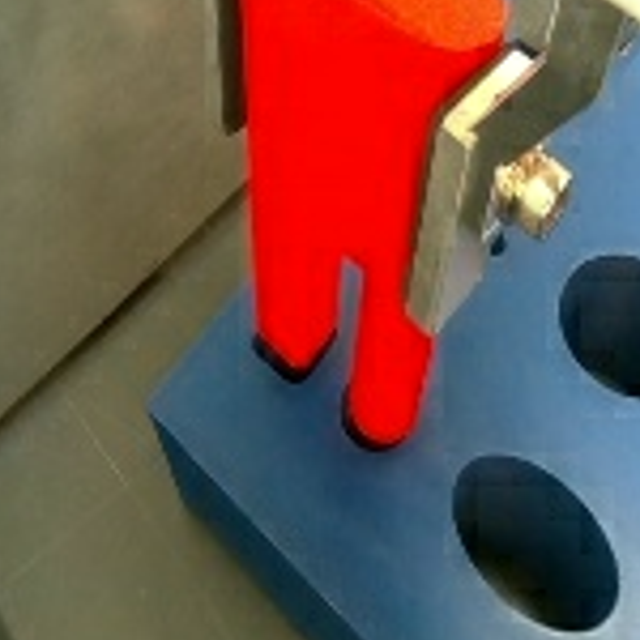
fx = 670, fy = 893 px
I want to know how far the surface at (637, 416) is from the camera. I need it in mm. A rough figure will do. Write numbers in words.
One hundred ninety-five millimetres
Is the surface at (433, 215) further away from the camera than the surface at (142, 215)? True or false?
False
Checking: how far is the surface at (2, 334) from my camera right now, in mm? A rough figure will do. Write numbers in words.
Two hundred sixty-two millimetres
Depth to the surface at (2, 433), please. I need it in mm. A rough figure will do. Write numbers in words.
Two hundred sixty-six millimetres
what's the real distance the surface at (2, 334) to the surface at (91, 352)
I need it in mm. A rough figure will do. Write numbers in words.
Thirty-seven millimetres
